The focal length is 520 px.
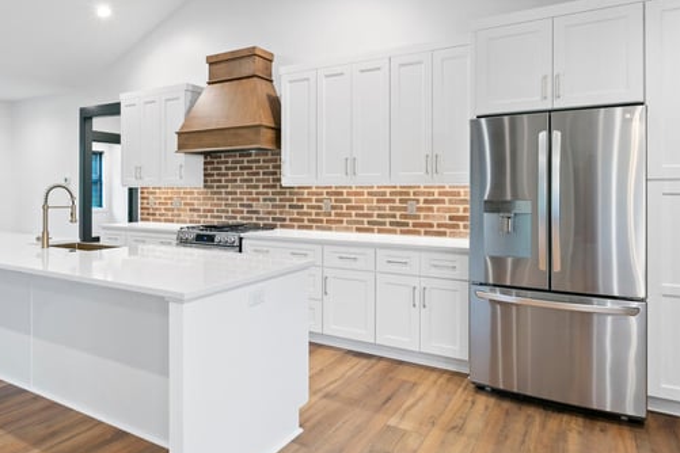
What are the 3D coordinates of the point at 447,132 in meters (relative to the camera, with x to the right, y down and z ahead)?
(0.75, -0.69, 3.92)

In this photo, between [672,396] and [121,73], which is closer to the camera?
[672,396]

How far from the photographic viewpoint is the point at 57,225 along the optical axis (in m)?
6.84

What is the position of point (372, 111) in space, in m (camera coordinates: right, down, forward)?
(0.24, -0.92, 4.20)

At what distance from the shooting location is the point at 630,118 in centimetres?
306

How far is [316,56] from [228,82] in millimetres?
861

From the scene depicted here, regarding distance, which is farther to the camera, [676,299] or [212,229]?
[212,229]

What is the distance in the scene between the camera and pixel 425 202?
174 inches

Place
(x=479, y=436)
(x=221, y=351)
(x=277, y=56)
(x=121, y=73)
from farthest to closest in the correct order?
(x=121, y=73) → (x=277, y=56) → (x=479, y=436) → (x=221, y=351)

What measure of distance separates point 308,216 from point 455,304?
1.74 meters

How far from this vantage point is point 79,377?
107 inches

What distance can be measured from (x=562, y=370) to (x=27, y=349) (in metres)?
3.10

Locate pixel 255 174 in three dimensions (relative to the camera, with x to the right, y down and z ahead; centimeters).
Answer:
(-86, -53, 516)

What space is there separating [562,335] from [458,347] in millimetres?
706

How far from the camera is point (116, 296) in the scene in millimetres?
2471

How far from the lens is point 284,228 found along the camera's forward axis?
5.07 metres

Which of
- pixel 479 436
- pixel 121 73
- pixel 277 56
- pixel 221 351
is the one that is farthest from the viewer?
pixel 121 73

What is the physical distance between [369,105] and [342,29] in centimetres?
94

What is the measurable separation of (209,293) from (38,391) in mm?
1721

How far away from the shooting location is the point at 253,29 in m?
5.11

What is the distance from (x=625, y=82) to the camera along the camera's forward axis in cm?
313

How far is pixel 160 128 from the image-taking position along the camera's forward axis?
17.4 ft

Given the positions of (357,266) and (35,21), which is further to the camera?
(35,21)
